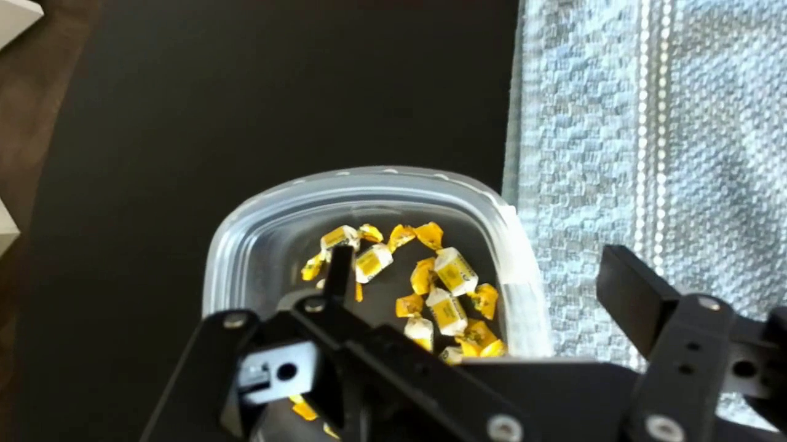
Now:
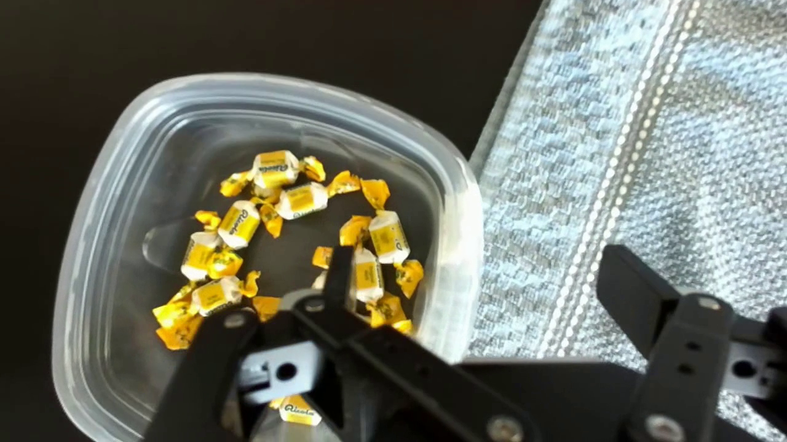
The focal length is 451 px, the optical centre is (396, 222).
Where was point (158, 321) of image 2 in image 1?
[293, 400]
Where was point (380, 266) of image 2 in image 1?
[456, 300]
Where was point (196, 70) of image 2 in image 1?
[251, 183]
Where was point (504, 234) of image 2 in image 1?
[559, 235]
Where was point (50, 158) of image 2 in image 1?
[171, 292]
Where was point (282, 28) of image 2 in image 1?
[304, 123]
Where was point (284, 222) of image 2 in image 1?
[362, 286]
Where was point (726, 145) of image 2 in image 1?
[755, 73]
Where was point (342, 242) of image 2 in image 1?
[415, 288]
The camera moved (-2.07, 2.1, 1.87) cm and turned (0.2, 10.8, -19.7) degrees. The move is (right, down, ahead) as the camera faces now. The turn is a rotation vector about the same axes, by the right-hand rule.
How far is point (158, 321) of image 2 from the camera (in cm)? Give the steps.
Match in image 1: (293, 400)
Lens distortion: small
Without the rotation = (293, 400) rotated by (-0.2, -10.8, 19.7) degrees = (139, 352)
Parallax in y = 352 − 321 = 31 px
Pixels from centre = 352 − 222 = 130 px
Depth = (focal length × move down − pixels from centre × move ahead) ÷ parallax = (451 × 2.1 − 130 × 1.87) ÷ 31 = (947.1 − 243.1) ÷ 31 = 704 ÷ 31 = 22.7 cm
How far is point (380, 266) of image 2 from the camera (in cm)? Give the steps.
Match in image 1: (456, 300)
Lens distortion: small
Without the rotation = (456, 300) rotated by (-0.2, -10.8, 19.7) degrees = (342, 303)
Parallax in x = 342 − 380 = -38 px
Pixels from centre = 342 − 396 = -54 px
Depth = (focal length × move right − pixels from centre × move ahead) ÷ parallax = (451 × (-2.07) − (-54) × 1.87) ÷ (-38) = (-933.57 − (-100.98)) ÷ (-38) = -832.59 ÷ (-38) = 21.9 cm
